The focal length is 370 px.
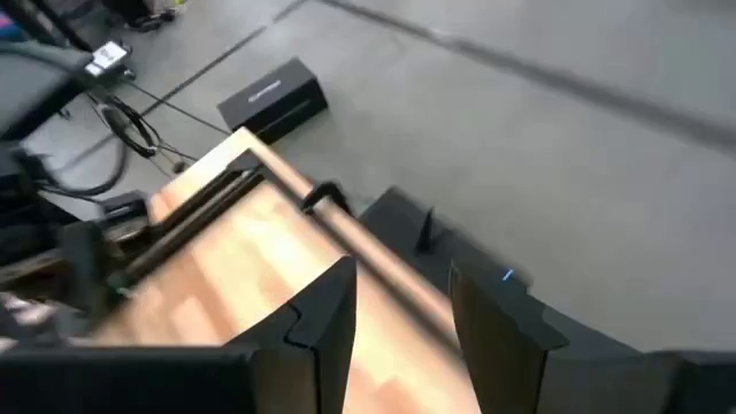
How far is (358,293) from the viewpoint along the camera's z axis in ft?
1.792

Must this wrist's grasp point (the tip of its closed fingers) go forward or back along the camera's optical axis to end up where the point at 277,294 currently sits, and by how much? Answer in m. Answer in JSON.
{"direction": "forward", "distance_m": 0.468}

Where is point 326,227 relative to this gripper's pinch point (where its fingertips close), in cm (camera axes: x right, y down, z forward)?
(-8.0, 1.3, 50.4)

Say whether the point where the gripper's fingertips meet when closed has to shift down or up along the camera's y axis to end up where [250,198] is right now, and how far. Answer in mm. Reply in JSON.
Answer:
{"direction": "up", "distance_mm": 37}

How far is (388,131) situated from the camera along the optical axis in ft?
6.361

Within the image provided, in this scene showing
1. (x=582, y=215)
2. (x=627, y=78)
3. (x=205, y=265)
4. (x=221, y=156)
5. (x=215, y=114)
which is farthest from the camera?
(x=215, y=114)

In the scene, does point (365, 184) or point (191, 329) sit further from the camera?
point (365, 184)

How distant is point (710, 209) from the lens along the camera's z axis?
132.4 cm

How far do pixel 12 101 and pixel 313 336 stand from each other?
46.44 inches

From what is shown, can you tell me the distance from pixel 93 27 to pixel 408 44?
3.242m

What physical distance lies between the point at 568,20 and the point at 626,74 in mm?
547

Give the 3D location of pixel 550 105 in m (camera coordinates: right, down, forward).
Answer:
(0.876, -0.496, 1.783)

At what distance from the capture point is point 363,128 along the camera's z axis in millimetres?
1998

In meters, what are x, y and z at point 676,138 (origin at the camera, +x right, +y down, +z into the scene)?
(1.269, -0.286, 1.517)

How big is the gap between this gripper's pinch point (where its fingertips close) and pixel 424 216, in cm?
92.0

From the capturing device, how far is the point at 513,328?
0.067 m

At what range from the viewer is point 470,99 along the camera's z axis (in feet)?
6.343

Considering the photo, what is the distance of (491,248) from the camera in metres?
1.445

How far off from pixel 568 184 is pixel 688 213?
401mm

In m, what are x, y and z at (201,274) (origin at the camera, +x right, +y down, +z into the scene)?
(-0.285, 0.113, 0.634)

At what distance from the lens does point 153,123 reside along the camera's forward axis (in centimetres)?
251.6

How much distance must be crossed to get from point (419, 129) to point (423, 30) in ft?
2.922

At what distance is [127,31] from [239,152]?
12.326ft

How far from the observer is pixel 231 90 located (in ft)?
8.256

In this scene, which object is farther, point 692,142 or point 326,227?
point 692,142

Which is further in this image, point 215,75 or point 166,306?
point 215,75

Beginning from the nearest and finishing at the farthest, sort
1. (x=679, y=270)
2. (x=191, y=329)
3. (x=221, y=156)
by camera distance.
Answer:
(x=191, y=329), (x=221, y=156), (x=679, y=270)
